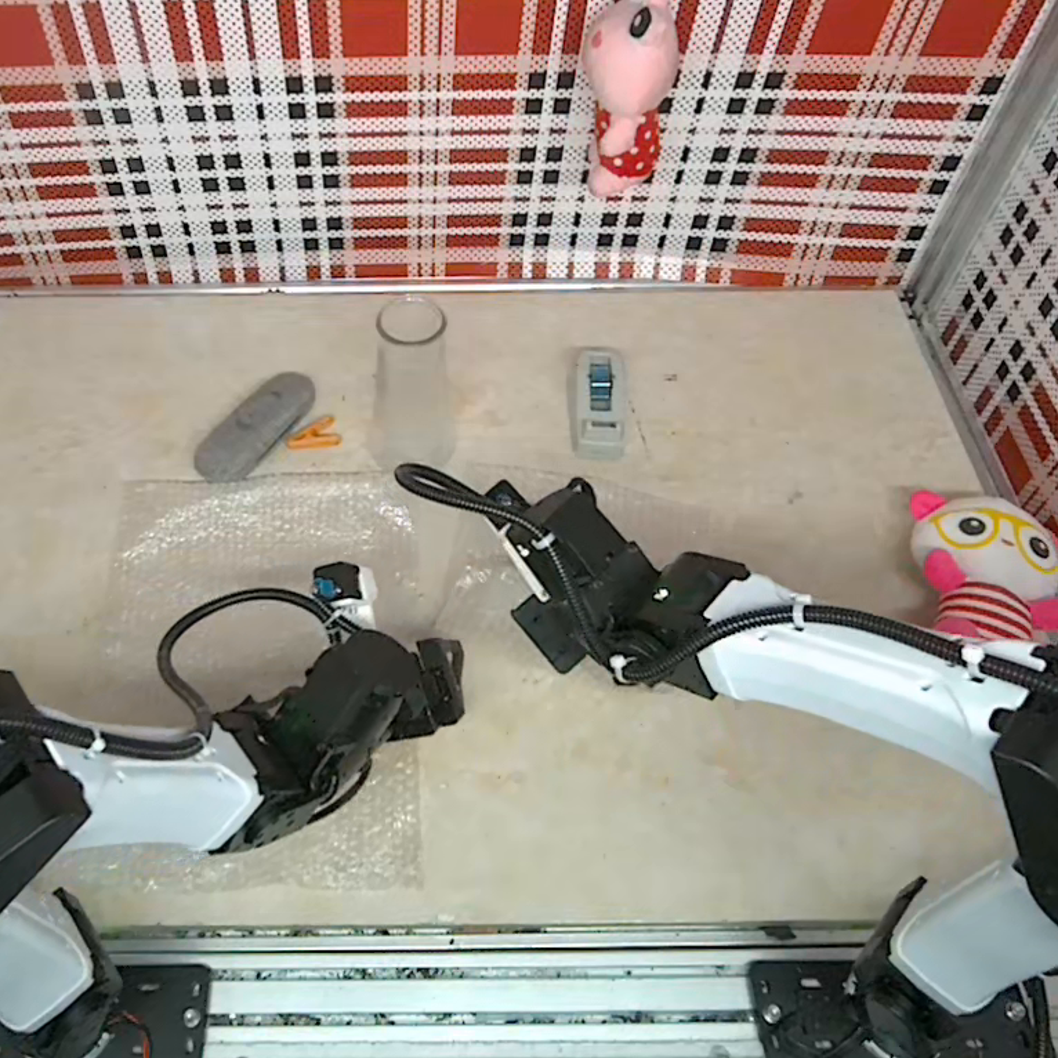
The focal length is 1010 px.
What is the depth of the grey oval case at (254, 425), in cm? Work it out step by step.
Edge pixels: (203, 476), (305, 374)
Actual size ~ 16.3 cm
Size in pixels = sqrt((305 - 203)**2 + (476 - 374)**2) = 144 px
Depth = focal length * actual size / size in pixels = 1010 * 16.3 / 144 = 114.3 cm
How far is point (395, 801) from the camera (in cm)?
85.0
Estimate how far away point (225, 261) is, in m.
1.27
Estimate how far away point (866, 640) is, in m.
0.54
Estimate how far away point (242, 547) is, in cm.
100.7
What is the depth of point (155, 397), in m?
1.14
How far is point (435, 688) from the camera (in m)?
0.80
